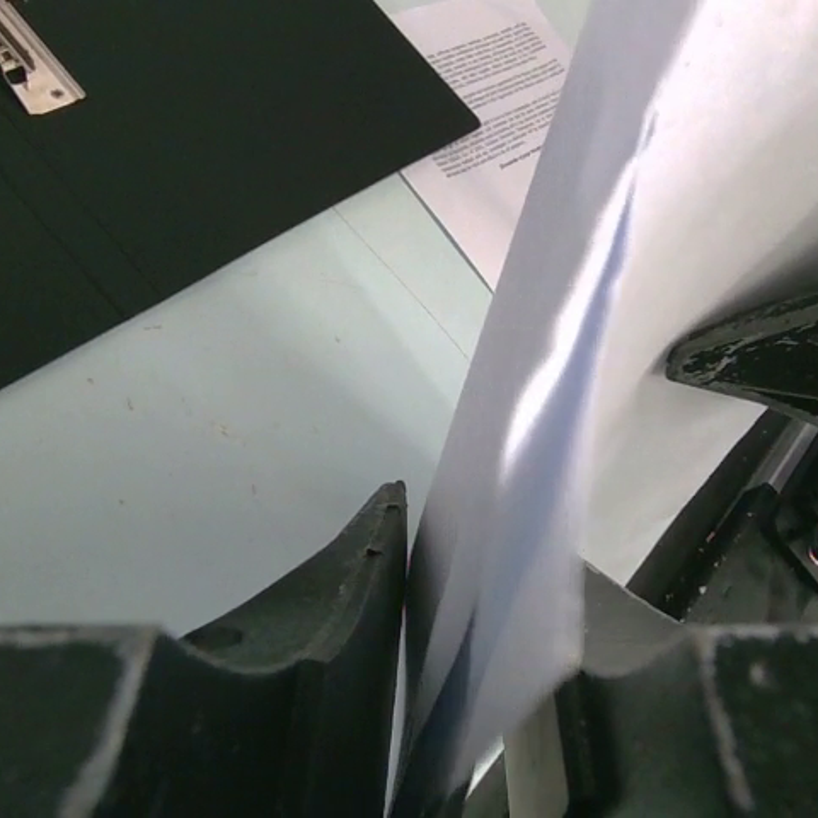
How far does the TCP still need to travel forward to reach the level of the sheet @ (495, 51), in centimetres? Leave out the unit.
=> 42.6
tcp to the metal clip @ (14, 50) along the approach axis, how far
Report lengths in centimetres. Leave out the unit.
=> 26.2
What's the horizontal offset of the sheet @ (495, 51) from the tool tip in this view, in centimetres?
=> right: 3.1
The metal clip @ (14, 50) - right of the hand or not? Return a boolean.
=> false
